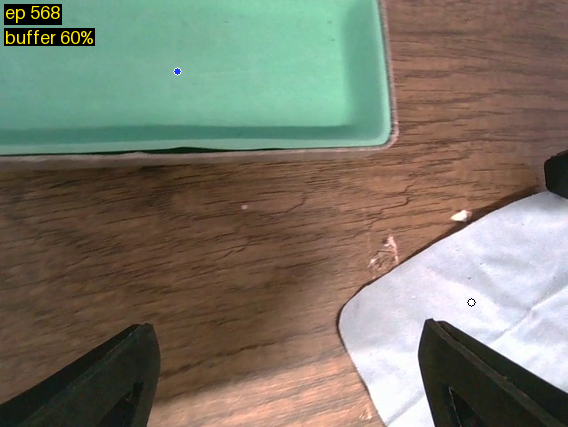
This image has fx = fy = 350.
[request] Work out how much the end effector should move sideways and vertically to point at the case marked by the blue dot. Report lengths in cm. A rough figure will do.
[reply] left 4 centimeters; up 7 centimeters
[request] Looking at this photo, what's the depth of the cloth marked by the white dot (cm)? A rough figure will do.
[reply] 15 centimeters
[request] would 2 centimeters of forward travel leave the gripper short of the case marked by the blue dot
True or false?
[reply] true
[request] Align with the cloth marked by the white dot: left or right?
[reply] right
